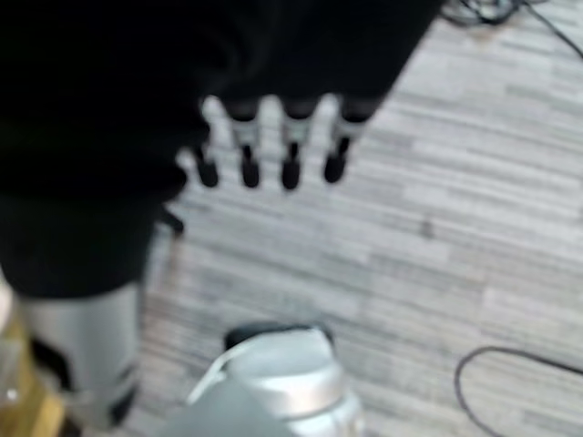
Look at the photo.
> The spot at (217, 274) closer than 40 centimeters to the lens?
no
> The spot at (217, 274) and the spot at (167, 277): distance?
approximately 10.0 centimeters
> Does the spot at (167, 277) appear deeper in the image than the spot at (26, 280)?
yes
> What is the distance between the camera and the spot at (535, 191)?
approximately 55.8 centimeters
